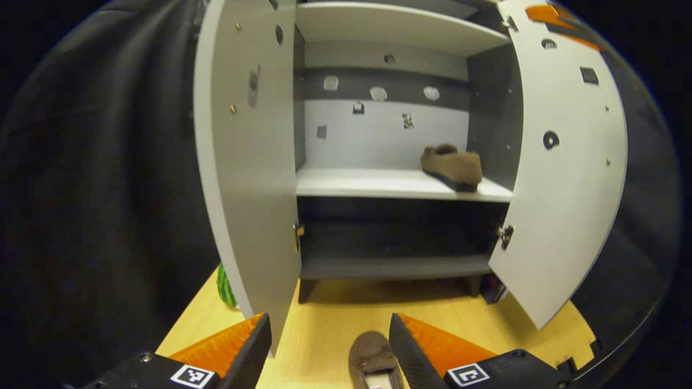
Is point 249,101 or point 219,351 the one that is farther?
point 249,101

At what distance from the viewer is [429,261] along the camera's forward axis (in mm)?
491

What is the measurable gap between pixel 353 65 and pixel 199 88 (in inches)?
19.44

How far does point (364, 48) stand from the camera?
1.654 ft

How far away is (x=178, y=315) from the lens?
1.609ft

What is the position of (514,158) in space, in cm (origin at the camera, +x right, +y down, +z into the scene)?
(36.1, -9.8, 40.5)

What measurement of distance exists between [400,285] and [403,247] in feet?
0.472

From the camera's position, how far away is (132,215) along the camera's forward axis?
0.402 meters

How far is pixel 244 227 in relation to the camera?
0.712 ft

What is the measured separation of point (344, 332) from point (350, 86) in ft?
2.178

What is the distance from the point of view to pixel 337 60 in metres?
0.516

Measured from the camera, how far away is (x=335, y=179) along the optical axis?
17.90 inches

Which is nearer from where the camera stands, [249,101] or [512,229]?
[249,101]

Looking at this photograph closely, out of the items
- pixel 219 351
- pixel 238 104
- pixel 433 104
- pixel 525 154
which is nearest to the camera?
pixel 219 351

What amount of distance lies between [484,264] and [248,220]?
0.511 m

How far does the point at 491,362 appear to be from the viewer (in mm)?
61

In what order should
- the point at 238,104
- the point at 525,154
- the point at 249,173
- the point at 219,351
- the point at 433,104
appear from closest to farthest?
the point at 219,351 < the point at 238,104 < the point at 249,173 < the point at 525,154 < the point at 433,104

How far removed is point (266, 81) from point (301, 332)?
53.7cm

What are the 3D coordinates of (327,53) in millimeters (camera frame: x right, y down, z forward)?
(-39, -417, 506)

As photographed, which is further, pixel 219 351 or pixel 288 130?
pixel 288 130

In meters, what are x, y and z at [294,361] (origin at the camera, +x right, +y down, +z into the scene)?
(-0.096, 0.370, 0.344)

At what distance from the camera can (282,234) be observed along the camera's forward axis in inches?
13.74

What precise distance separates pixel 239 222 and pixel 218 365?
6.25 inches
